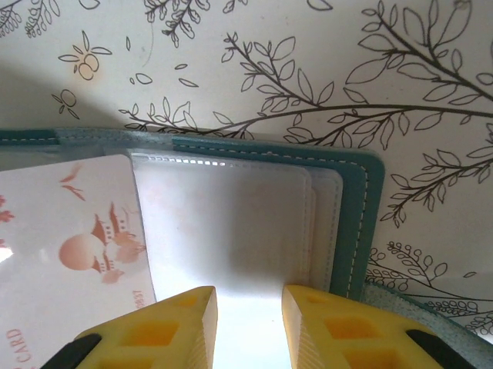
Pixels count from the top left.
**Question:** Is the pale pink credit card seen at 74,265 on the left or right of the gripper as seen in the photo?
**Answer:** That's left.

